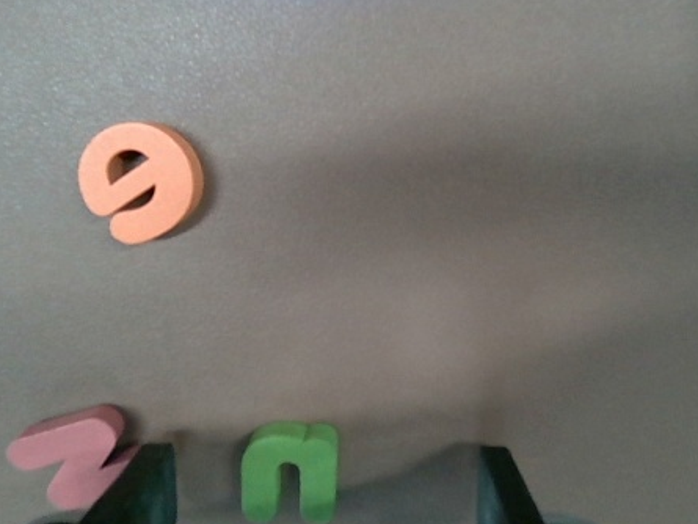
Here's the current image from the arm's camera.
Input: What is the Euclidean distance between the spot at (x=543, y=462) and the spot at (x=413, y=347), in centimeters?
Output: 4.5 cm
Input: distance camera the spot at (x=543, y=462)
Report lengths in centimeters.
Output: 15.3 cm
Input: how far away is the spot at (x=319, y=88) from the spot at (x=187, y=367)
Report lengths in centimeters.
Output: 7.5 cm
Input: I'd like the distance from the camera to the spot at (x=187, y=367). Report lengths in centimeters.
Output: 15.3 cm
